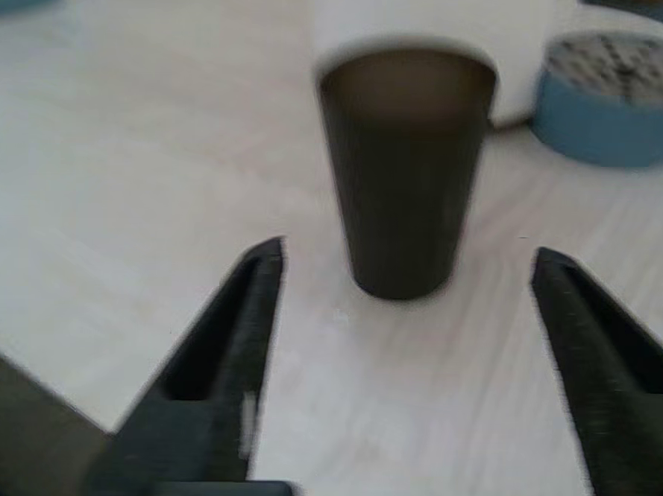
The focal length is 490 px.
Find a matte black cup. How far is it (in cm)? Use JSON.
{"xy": [403, 192], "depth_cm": 22.9}
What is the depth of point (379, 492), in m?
0.22
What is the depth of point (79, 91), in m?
0.56
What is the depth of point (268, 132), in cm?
46.4
